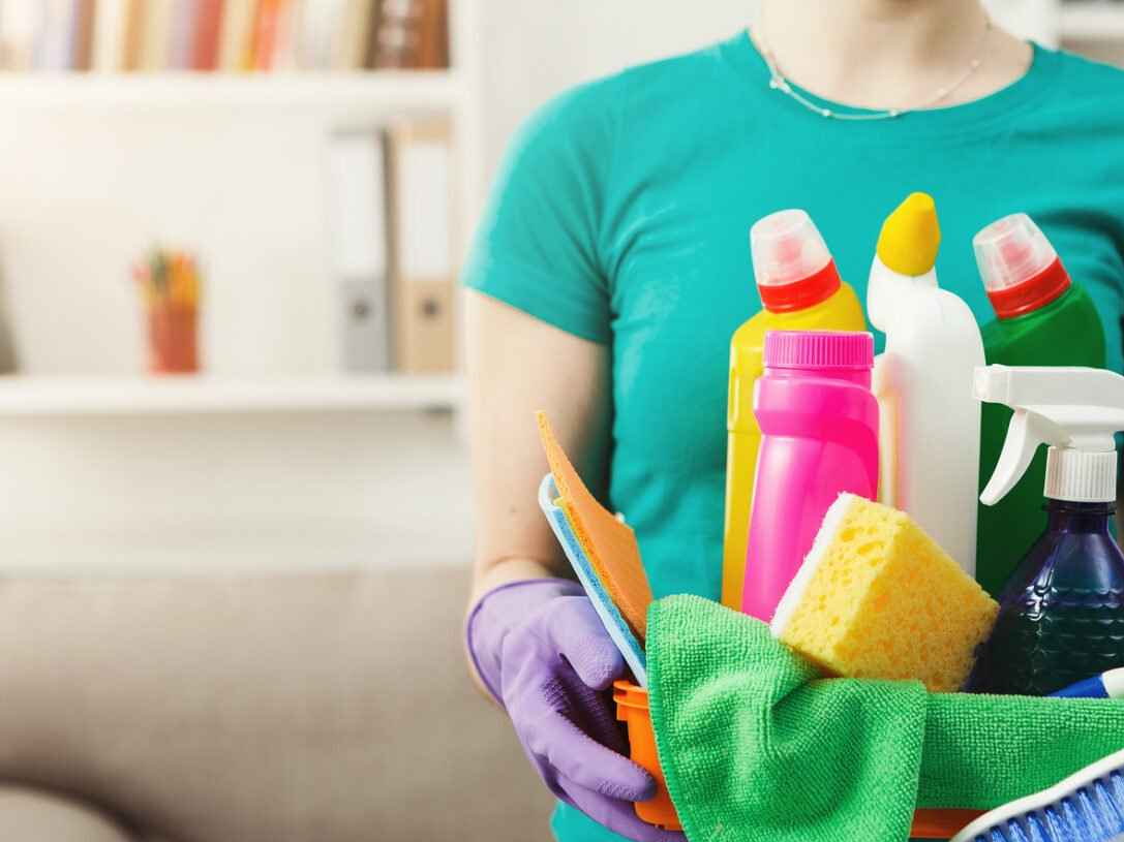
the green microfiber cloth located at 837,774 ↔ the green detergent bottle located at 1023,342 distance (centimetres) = 24.5
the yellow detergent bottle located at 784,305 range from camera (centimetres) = 105.8
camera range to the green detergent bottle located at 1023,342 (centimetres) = 107.1
